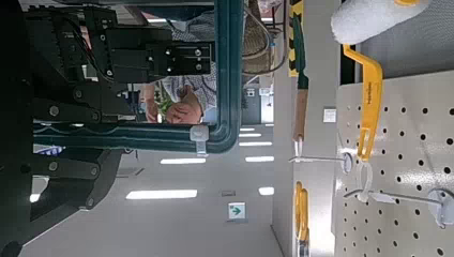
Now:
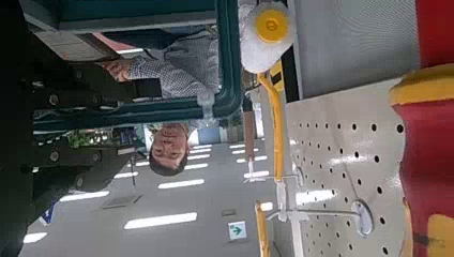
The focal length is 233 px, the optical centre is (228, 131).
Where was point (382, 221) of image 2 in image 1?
out of view
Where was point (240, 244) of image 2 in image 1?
[237, 224]
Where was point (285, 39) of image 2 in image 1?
[420, 2]
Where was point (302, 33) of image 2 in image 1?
hidden
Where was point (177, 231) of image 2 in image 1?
[177, 206]
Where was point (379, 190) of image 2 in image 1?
out of view
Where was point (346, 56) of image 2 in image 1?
[439, 35]
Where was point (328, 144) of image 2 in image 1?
[401, 129]
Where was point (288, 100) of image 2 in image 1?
[343, 81]
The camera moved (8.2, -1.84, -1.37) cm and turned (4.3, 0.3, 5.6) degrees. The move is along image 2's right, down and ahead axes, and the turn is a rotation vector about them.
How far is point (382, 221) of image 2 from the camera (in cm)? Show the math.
Same point in image 1: out of view, so can't triangulate
Depth ≈ 21.6 cm
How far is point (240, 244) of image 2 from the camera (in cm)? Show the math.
Same point in image 1: (237, 224)
Lens distortion: small
Corrected for the turn = (237, 224) rotated by (-4.3, -0.3, -5.6) degrees = (246, 244)
Disparity in x = 246 - 240 = 6 px, too small to triangulate
Depth ≈ 289.5 cm
